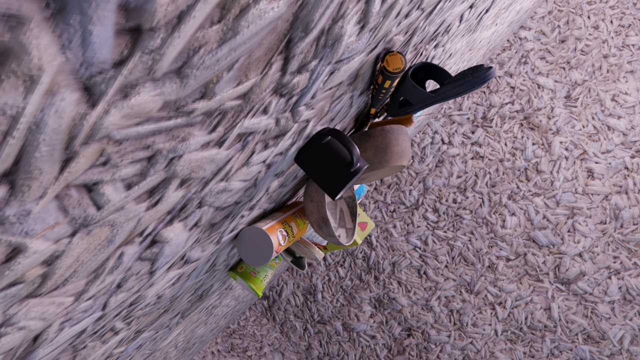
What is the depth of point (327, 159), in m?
0.657
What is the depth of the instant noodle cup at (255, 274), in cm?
112.4
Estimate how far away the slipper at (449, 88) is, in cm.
86.5
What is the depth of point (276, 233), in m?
0.875
